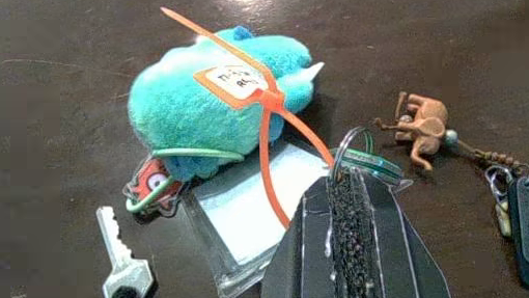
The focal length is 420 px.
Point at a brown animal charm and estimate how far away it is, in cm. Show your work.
Pixel: (422, 125)
Edge pixels: (407, 140), (442, 103)
Span in the image = sqrt((442 - 407)^2 + (140 - 103)^2) = 51 px
Physical span: about 2.4 cm
Depth = focal length * physical span / span in the image = 420 * 2.4 / 51 = 19.8 cm
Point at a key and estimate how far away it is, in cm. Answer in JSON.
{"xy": [130, 271], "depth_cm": 18.5}
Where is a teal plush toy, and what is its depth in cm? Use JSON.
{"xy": [187, 128], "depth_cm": 18.4}
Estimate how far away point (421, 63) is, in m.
0.234
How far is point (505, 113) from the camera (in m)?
0.210
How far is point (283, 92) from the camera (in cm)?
19.4
